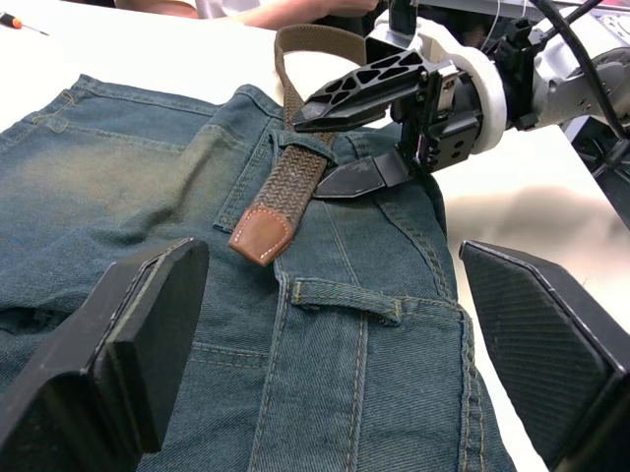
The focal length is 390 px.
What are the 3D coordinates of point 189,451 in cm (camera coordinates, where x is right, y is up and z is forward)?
(-5.2, -9.2, 16.4)

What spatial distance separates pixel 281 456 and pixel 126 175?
0.226 meters

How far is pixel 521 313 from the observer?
0.076 meters

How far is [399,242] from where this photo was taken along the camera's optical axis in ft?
0.831

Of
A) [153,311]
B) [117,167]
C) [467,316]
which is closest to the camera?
[153,311]

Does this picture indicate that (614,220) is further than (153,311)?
Yes

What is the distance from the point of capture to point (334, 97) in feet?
0.678

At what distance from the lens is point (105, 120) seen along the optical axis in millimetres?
339

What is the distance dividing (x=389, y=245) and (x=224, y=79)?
26.5 centimetres

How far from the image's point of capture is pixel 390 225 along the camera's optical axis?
0.263 meters

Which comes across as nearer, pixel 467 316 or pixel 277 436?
pixel 277 436

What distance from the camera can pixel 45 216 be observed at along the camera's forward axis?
0.254m

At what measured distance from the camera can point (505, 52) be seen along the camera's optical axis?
22.5 centimetres

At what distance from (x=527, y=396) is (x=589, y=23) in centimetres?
24.9

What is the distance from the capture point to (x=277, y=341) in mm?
194

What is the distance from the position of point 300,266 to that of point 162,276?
15.7 cm

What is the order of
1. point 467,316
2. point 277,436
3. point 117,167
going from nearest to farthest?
point 277,436 → point 467,316 → point 117,167

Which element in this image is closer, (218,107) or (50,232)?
(50,232)

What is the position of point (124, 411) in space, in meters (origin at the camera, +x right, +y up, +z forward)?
(-0.030, -0.028, 0.062)

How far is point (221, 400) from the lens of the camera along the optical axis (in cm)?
17.8

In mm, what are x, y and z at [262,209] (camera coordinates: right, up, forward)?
(-31, 16, 239)

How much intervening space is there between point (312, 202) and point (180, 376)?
0.198 metres

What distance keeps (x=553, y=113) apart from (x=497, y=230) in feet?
0.307
